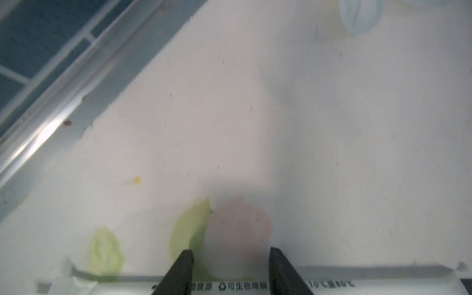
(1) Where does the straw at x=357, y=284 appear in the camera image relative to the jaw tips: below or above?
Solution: In the camera image, the straw at x=357, y=284 is below the jaw tips.
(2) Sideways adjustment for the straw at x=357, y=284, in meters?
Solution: Something like 0.074 meters to the right.
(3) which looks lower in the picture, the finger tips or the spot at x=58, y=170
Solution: In the picture, the finger tips appear lower than the spot at x=58, y=170.
